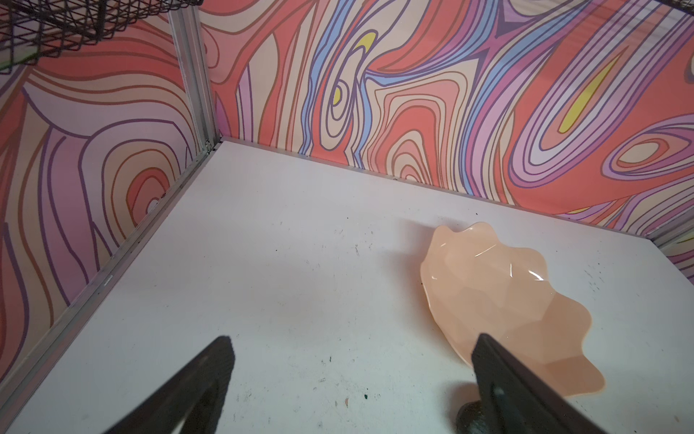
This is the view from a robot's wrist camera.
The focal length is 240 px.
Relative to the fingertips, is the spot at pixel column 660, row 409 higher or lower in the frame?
In the frame, the spot at pixel column 660, row 409 appears lower than the fingertips.
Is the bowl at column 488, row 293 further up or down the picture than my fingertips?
The bowl at column 488, row 293 is further up in the picture.
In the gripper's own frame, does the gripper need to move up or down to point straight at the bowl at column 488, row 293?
It's down.
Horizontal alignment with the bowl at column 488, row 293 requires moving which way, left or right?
Should be right.
